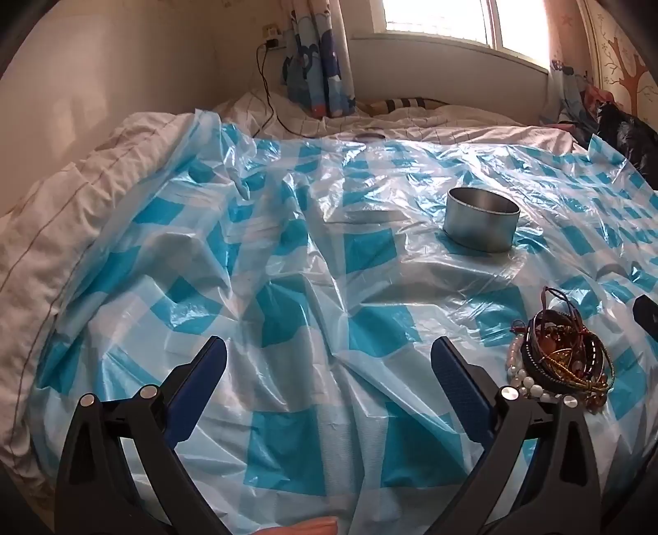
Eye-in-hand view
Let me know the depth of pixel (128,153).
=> 20.1 cm
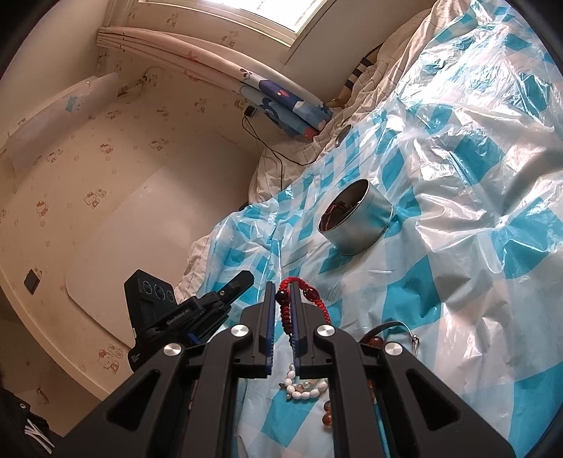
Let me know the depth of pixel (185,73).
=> 88.0 cm
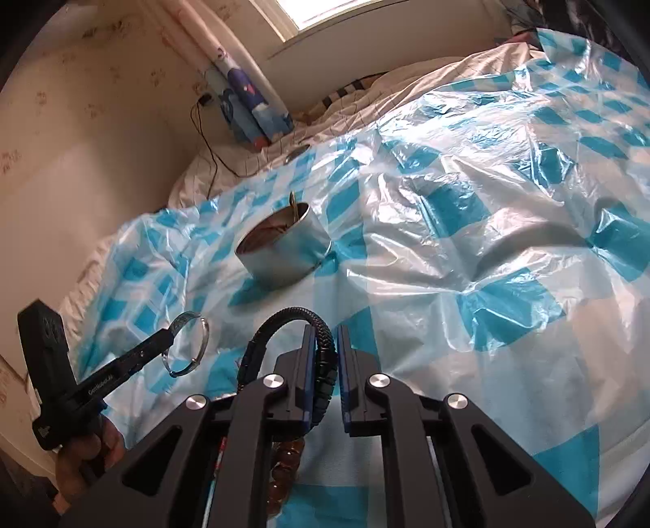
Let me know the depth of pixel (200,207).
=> 68.9 cm
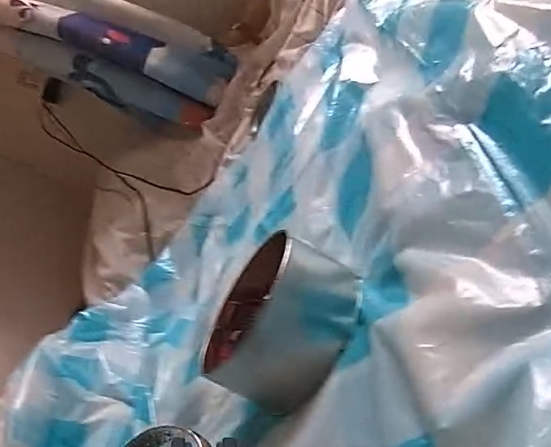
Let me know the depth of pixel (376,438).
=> 17.0 cm
